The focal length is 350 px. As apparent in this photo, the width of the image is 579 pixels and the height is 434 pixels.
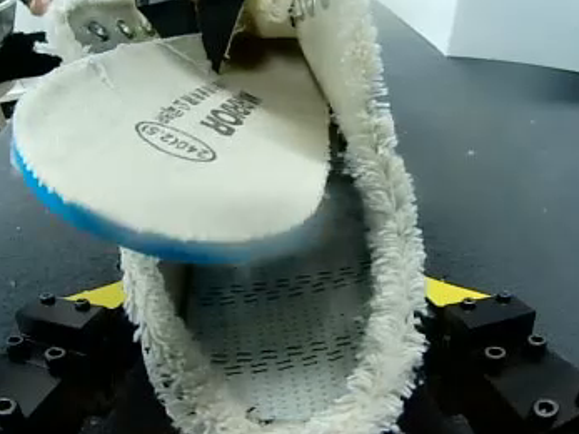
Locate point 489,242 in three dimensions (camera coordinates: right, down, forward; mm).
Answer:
(90, 15, 142)

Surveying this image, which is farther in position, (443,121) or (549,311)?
(443,121)

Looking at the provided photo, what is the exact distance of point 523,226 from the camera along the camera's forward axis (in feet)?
0.485

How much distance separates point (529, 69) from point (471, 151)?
0.693 ft

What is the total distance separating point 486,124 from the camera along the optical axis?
0.207 m

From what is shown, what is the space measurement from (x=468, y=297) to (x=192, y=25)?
14.5 cm

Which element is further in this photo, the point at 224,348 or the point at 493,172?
the point at 493,172

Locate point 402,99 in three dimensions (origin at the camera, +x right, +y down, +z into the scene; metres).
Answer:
(0.079, -0.078, 0.223)

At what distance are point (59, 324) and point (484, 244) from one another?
15.9 centimetres

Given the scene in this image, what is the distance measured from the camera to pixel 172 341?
3.41 inches

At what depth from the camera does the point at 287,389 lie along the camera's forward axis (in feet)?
0.305

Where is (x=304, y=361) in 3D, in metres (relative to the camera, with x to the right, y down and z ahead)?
(0.005, 0.043, 0.099)

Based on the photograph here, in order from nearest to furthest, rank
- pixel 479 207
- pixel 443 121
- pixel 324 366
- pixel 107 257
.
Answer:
pixel 324 366
pixel 107 257
pixel 479 207
pixel 443 121

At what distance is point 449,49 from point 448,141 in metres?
0.153

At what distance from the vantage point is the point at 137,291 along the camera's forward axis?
0.298 ft

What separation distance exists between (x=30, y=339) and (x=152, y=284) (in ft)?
0.126

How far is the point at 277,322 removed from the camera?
0.351 ft

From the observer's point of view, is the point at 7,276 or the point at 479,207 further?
the point at 479,207

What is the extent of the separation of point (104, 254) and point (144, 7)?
106 mm

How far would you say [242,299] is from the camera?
112 millimetres

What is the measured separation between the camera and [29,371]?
0.057m

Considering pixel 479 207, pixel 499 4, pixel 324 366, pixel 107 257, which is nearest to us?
pixel 324 366

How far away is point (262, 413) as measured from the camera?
0.285 ft
